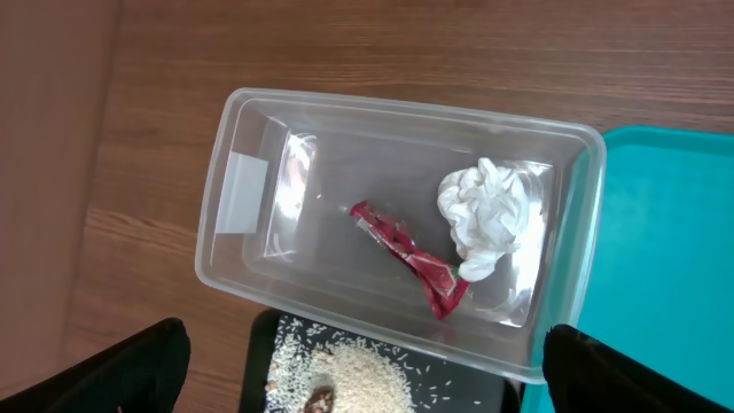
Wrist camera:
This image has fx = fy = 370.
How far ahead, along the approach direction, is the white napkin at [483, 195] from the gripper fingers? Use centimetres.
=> 22.4
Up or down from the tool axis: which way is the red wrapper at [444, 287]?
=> down
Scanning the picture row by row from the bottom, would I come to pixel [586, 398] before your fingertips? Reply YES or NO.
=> YES
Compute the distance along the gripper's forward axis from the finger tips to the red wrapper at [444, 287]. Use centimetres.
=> 21.5
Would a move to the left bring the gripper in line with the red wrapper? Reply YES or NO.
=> NO
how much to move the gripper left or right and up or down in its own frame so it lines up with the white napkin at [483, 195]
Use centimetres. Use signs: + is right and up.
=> 10.0, -6.0
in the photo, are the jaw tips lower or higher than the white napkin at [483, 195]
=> lower
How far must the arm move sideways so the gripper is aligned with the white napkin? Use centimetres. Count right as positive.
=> 10.0
